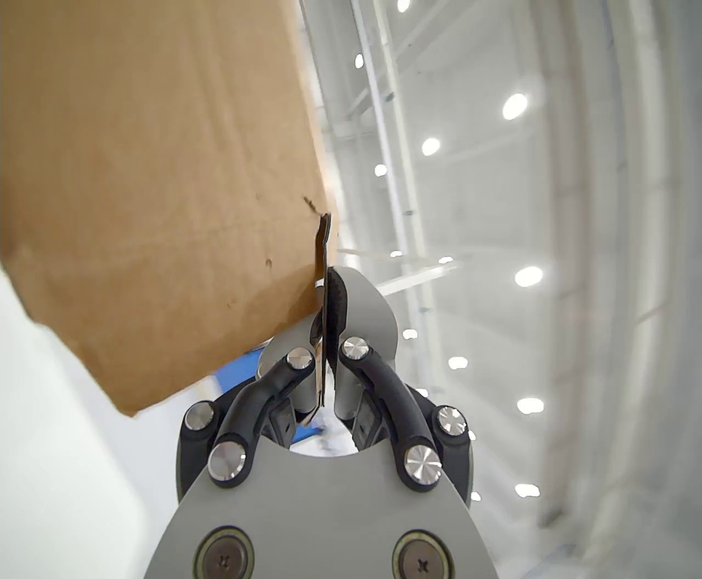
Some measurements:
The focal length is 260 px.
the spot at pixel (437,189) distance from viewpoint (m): 3.75
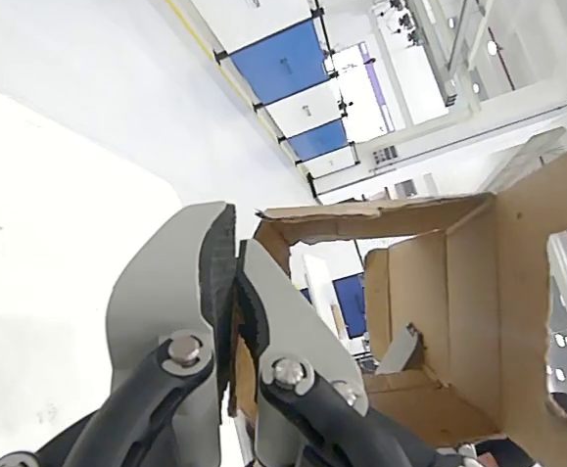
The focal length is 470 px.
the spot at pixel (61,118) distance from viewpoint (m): 1.79
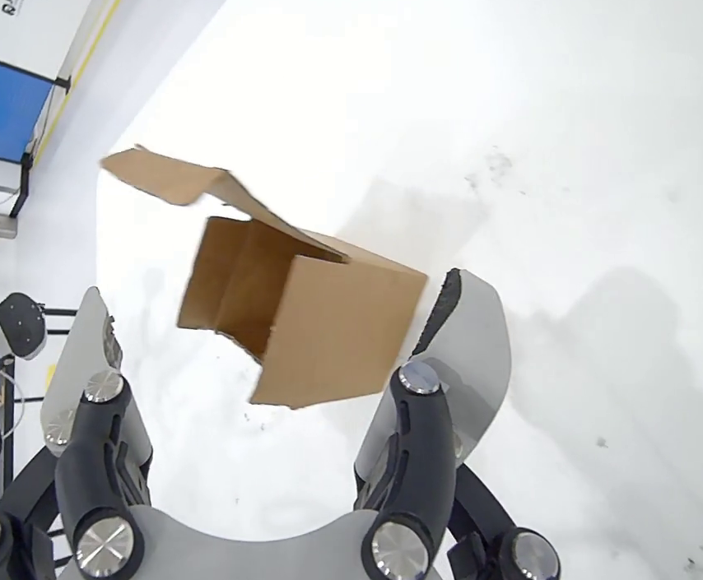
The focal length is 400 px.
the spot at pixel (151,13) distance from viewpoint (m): 1.84
